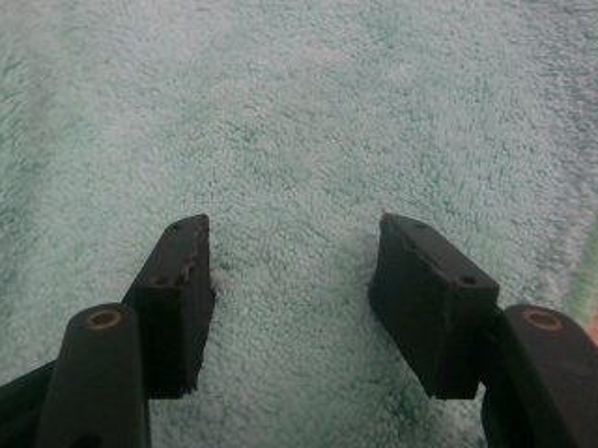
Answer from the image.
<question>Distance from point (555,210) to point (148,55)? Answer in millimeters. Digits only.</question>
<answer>124</answer>
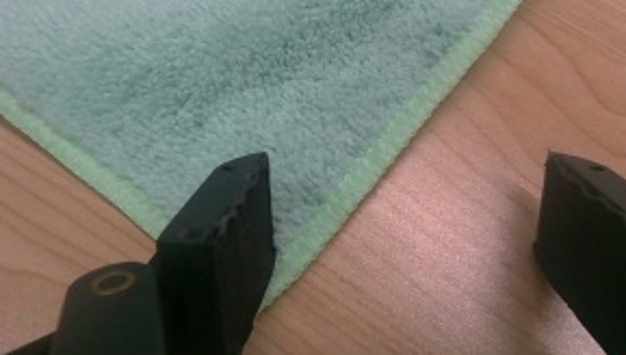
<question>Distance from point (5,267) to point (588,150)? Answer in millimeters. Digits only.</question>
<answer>141</answer>
